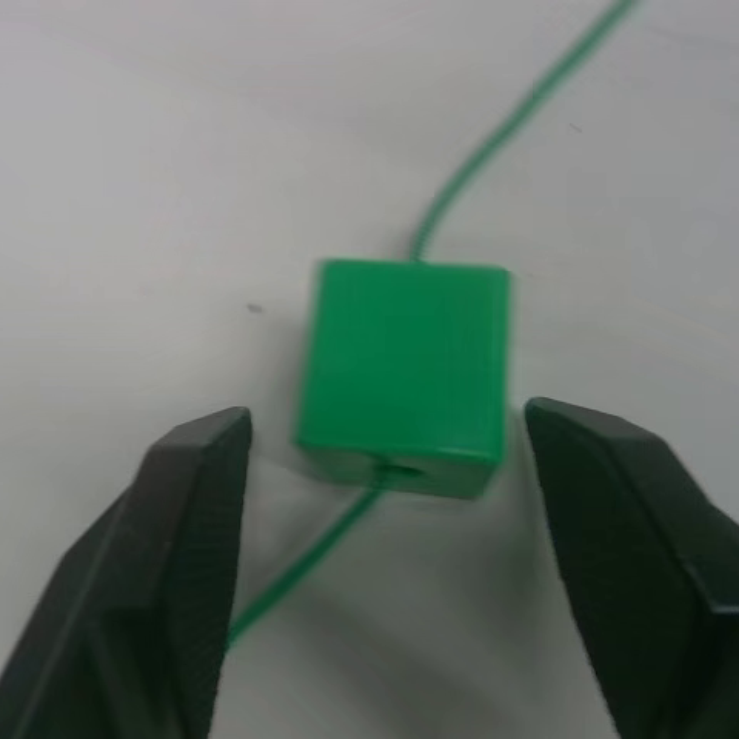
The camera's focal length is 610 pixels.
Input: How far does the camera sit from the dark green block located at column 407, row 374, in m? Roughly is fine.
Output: Approx. 0.08 m
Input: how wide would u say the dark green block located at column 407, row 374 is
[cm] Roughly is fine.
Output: Approx. 3 cm
